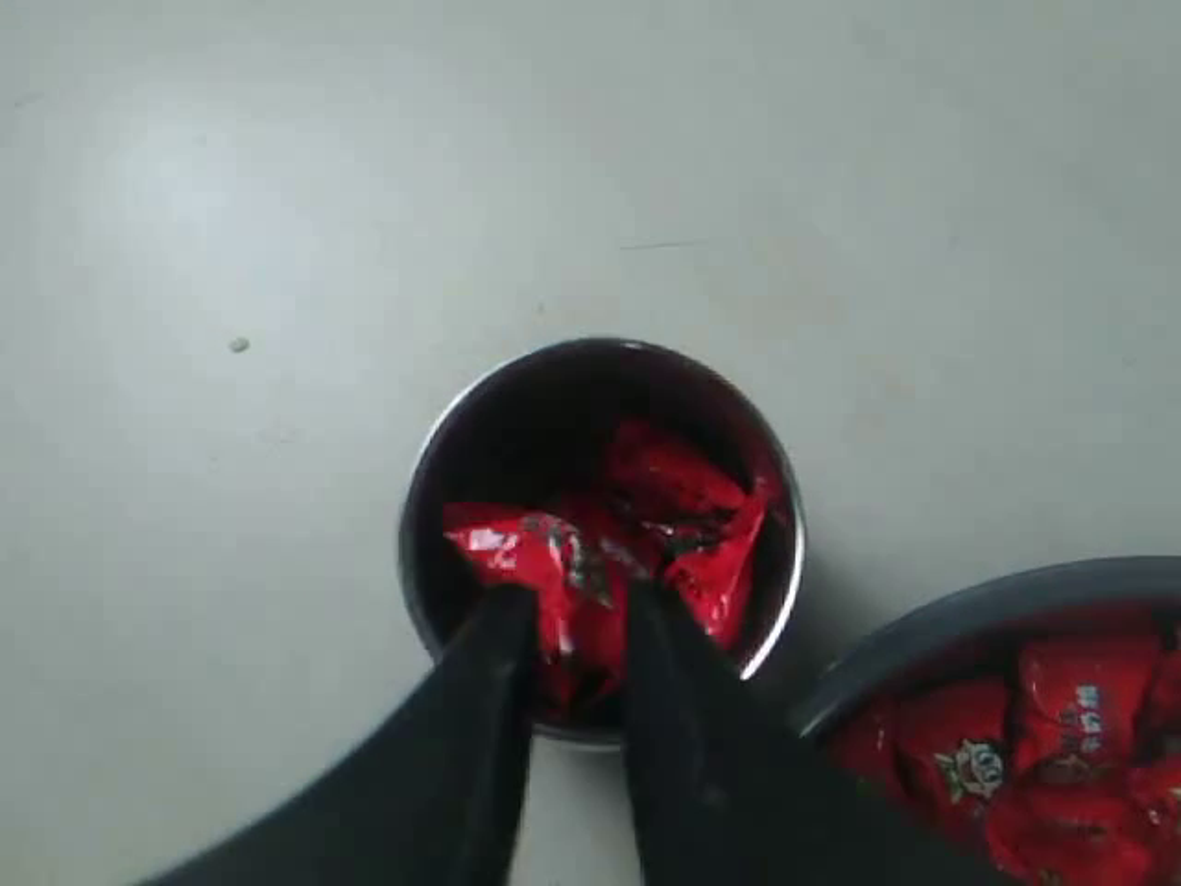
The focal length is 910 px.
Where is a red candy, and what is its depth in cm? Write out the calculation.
Position in the image: (1084, 683)
Endpoints: (1083, 776), (1089, 638)
Size in pixels = √((1089 - 1083)² + (776 - 638)²) = 138 px
Actual size ≈ 2.8 cm
Depth = focal length · actual size / size in pixels = 910 · 2.8 / 138 = 18.5 cm
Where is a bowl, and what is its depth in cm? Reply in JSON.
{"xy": [536, 423], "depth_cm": 17.4}
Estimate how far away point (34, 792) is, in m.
0.21
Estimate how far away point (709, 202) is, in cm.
24.3
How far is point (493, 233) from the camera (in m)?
0.24
